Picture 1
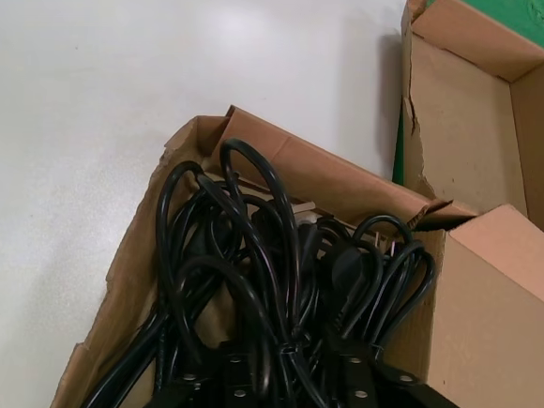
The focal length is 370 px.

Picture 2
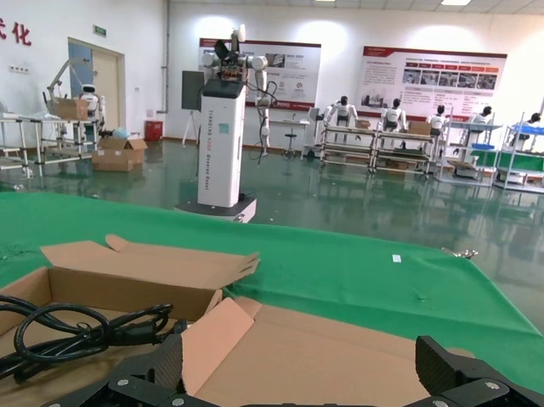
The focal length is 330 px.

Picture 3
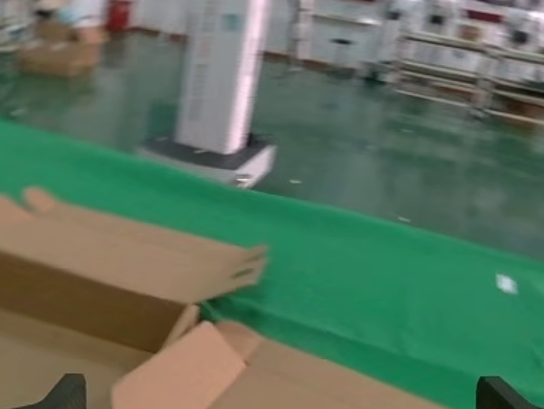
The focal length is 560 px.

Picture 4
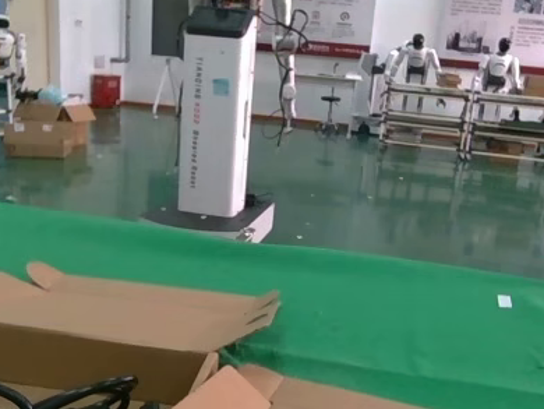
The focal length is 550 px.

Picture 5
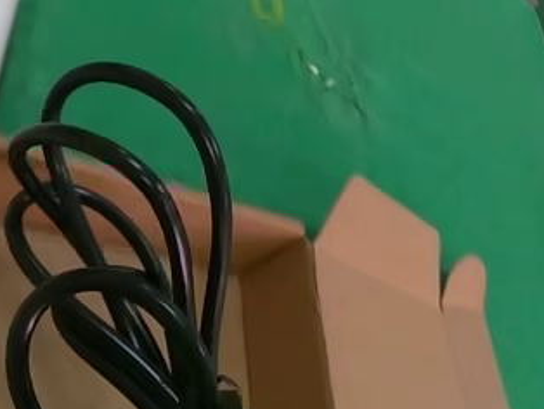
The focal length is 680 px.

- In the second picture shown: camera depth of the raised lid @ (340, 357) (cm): 38.8
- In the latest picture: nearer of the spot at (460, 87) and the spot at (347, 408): spot at (347, 408)
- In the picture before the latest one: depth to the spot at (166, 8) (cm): 655.7
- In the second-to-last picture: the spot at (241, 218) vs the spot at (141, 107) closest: spot at (241, 218)
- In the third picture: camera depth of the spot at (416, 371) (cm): 50.4
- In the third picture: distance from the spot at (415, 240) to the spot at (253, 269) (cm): 29.5
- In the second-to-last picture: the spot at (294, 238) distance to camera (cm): 325.4
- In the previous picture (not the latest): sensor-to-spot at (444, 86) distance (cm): 600.5
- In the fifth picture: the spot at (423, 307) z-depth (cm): 46.3
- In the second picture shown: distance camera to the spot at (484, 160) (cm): 537.2
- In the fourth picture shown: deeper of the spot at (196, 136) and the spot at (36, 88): spot at (36, 88)
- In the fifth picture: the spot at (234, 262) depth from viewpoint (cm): 36.8
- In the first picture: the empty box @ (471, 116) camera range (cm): 42.3
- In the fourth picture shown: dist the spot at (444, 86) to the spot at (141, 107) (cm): 381.7
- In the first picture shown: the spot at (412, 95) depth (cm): 39.4
